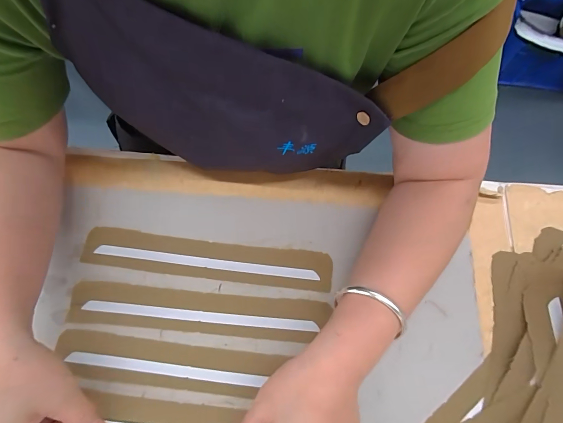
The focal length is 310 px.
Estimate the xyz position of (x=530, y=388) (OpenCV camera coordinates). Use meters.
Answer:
(0.217, 0.154, 0.273)

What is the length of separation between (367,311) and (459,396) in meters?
0.152

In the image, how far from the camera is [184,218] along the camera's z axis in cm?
34.6

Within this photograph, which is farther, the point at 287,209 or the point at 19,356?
the point at 287,209

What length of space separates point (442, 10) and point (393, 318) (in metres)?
0.207

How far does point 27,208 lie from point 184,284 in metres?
0.155

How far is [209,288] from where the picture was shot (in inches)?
12.73

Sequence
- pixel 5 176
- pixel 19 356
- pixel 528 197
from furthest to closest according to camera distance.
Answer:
1. pixel 528 197
2. pixel 5 176
3. pixel 19 356

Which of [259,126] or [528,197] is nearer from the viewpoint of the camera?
[259,126]

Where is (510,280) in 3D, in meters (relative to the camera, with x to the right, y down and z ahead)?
(0.236, 0.071, 0.323)

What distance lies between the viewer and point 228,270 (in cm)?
33.0

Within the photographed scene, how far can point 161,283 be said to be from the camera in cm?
32.3

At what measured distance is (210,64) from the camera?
0.698ft

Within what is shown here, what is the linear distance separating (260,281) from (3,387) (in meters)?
0.208

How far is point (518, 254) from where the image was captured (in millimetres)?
333

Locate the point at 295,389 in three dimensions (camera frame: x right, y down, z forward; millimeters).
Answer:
(10, 126, 223)

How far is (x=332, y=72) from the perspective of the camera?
0.759 ft

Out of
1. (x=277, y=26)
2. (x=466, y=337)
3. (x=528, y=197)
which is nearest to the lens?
(x=277, y=26)

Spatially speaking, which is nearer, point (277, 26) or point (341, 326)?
point (277, 26)

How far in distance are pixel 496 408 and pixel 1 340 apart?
40.5 cm

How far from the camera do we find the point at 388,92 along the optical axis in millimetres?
233

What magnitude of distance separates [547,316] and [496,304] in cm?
3.9

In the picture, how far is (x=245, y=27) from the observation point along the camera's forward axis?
0.203 metres
